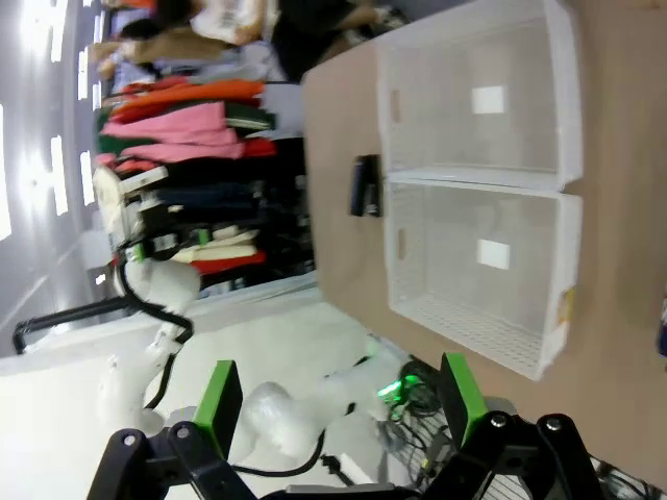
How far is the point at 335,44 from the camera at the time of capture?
1675 mm

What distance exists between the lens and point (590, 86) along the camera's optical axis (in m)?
0.311

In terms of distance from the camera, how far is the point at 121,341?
1.561 metres

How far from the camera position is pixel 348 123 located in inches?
28.47

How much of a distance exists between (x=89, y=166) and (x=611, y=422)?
587.2 cm

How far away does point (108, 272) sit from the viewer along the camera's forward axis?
4.347 metres

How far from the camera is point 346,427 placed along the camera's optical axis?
1.388m

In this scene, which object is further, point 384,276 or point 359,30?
point 359,30

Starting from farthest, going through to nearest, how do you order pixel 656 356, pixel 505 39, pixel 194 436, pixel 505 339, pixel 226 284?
pixel 226 284, pixel 505 339, pixel 505 39, pixel 656 356, pixel 194 436

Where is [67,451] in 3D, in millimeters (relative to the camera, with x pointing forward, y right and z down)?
(1355, -1349, 967)

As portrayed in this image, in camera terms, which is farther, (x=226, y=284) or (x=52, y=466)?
(x=226, y=284)

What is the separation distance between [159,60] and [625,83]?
9.543 ft

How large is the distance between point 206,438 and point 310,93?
33.65 inches

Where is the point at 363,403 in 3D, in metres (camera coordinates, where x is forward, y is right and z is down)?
(0.929, 0.065, 0.378)

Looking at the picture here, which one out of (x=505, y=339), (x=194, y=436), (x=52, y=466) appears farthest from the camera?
(x=52, y=466)

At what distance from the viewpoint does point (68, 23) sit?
3295 mm

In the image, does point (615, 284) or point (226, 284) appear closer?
point (615, 284)

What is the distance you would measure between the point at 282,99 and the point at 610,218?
2.205m

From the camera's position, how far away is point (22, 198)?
240.4cm

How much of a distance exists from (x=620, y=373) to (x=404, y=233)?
0.372m

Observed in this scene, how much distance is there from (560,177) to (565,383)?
273 millimetres

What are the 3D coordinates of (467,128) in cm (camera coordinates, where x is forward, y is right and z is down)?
(48.1, 17.8, -17.8)

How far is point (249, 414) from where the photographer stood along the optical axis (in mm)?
850
